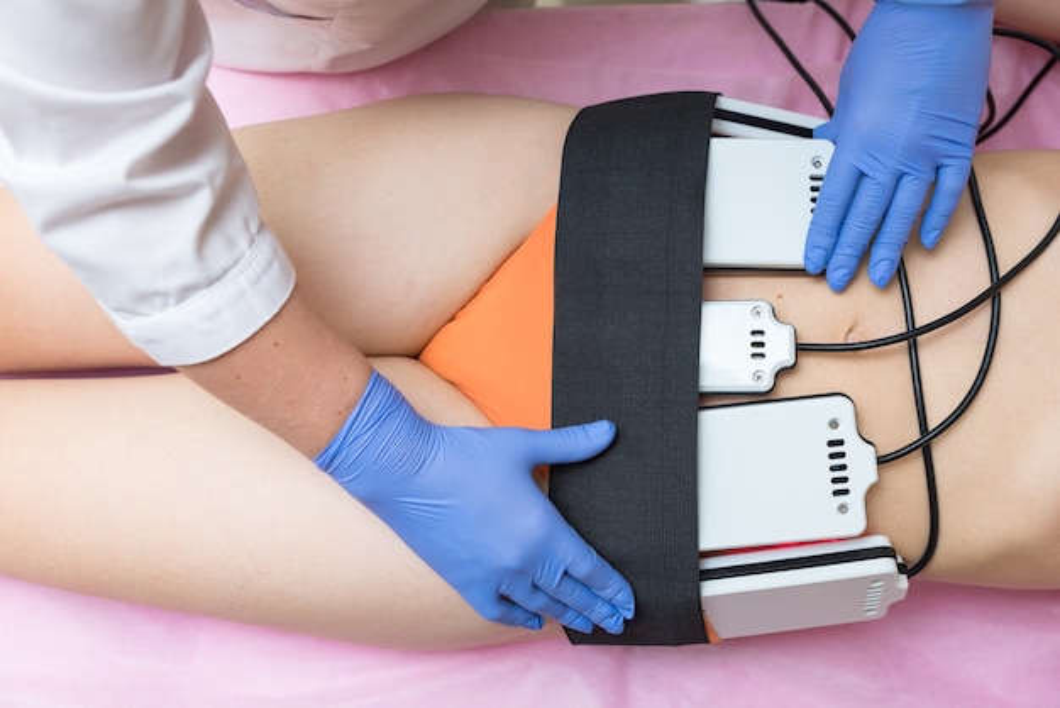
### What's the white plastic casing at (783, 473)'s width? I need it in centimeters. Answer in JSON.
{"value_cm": 8.6}

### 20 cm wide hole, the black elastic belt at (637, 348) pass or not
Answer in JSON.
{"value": true}

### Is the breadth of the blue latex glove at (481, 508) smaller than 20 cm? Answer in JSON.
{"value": true}

